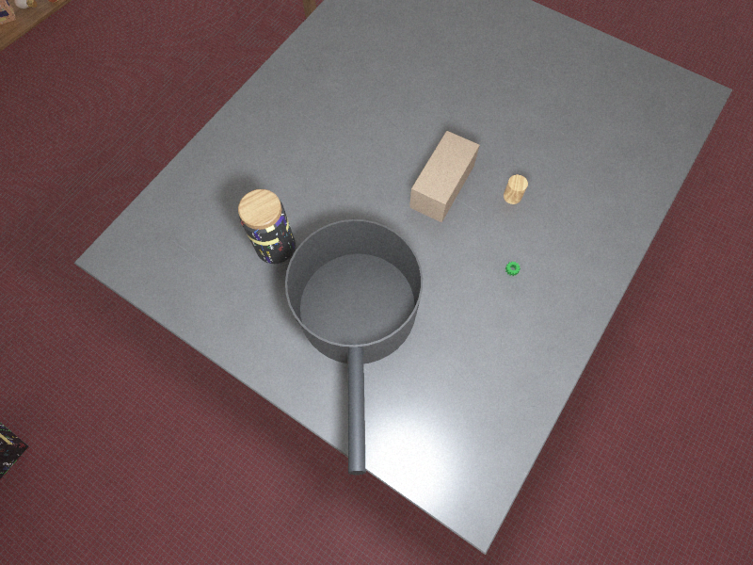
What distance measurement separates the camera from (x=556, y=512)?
4.767 ft

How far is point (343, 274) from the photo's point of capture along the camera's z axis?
909 millimetres

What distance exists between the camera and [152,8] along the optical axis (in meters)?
2.165

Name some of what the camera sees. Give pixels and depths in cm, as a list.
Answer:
- cylinder [515,189]: 92.1 cm
- pot [355,303]: 88.9 cm

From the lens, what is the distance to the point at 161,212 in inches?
37.89

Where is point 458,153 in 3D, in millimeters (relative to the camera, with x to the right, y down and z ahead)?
(141, -221, 925)

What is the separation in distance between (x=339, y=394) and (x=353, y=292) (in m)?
0.168

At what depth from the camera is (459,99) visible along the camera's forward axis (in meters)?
1.048

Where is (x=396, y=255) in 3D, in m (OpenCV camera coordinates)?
(0.033, -0.043, 0.872)

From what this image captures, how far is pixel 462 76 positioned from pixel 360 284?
1.591ft

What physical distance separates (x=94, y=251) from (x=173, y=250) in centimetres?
13.7

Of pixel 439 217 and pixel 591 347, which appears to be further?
pixel 439 217

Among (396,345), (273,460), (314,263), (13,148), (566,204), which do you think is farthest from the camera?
(13,148)

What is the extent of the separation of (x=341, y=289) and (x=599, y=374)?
3.373 ft

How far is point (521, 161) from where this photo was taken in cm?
99.3

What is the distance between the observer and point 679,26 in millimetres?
2094

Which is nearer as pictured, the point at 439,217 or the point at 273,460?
the point at 439,217

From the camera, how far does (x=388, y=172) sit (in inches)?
38.88
